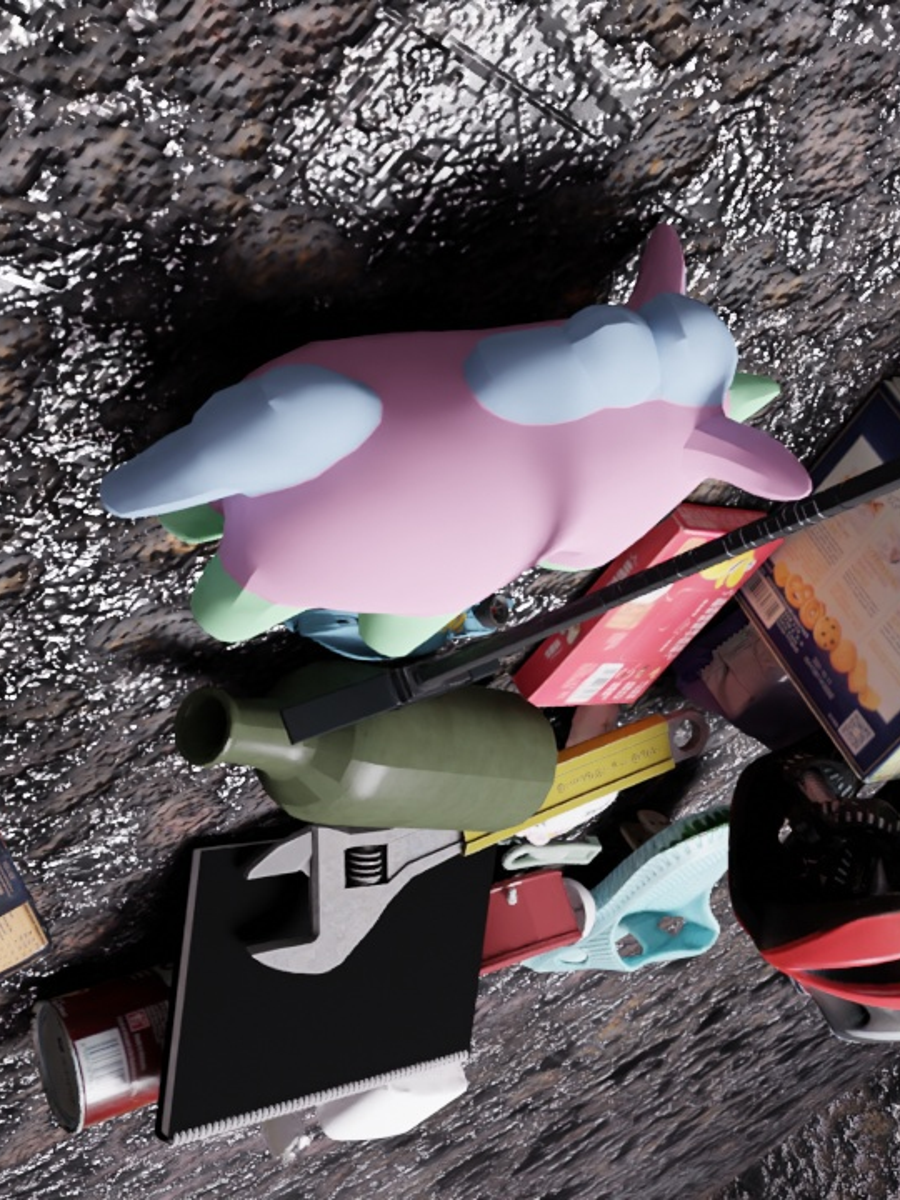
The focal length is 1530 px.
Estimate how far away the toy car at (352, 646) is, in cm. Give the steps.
Edge pixels: (287, 629), (512, 614)
Real span ~ 9.3 cm
Span in pixels = sqrt((512 - 287)**2 + (629 - 614)**2) = 225 px
Distance from the camera = focal length * real span / span in pixels = 1530 * 9.3 / 225 = 63.2 cm
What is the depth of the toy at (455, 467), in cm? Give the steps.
Edge pixels: (101, 504), (684, 266)
Real span ~ 21.3 cm
Span in pixels = sqrt((684 - 101)**2 + (504 - 266)**2) = 630 px
Distance from the camera = focal length * real span / span in pixels = 1530 * 21.3 / 630 = 51.7 cm
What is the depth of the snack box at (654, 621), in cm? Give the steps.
Edge pixels: (736, 508), (554, 707)
Real span ~ 13.8 cm
Span in pixels = sqrt((736 - 554)**2 + (707 - 508)**2) = 270 px
Distance from the camera = focal length * real span / span in pixels = 1530 * 13.8 / 270 = 78.2 cm
